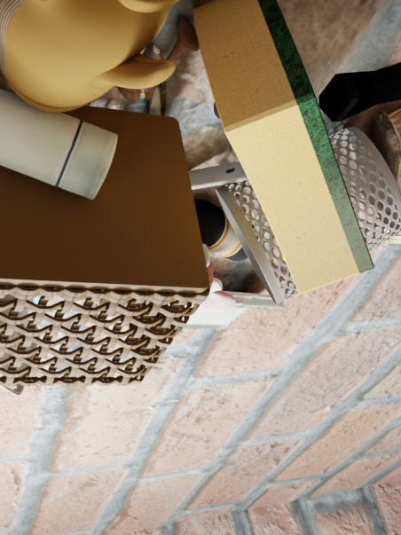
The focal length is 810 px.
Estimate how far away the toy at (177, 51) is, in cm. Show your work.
Edge pixels: (193, 27), (128, 102)
True size ≈ 9.7 cm
Size in the image = √((193 - 128)² + (102 - 27)²) = 99 px
Depth = focal length × true size / size in the image = 810 × 9.7 / 99 = 79.4 cm
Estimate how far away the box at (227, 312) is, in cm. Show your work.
Edge pixels: (185, 327), (280, 305)
True size ≈ 15.5 cm
Size in the image = √((280 - 185)² + (327 - 305)²) = 98 px
Depth = focal length × true size / size in the image = 810 × 15.5 / 98 = 128.1 cm
